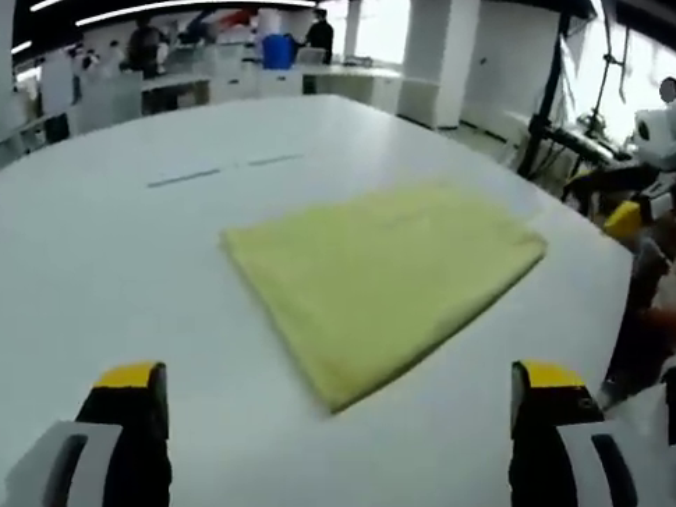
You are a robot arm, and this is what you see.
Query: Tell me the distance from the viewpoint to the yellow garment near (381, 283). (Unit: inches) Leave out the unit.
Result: 11.0
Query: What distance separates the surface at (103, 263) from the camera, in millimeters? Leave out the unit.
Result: 253
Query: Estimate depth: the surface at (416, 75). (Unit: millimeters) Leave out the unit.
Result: 3911
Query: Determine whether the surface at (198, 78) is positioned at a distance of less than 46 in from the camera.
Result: no
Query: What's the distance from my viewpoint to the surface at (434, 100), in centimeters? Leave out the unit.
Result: 367.1
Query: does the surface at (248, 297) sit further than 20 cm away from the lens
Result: yes
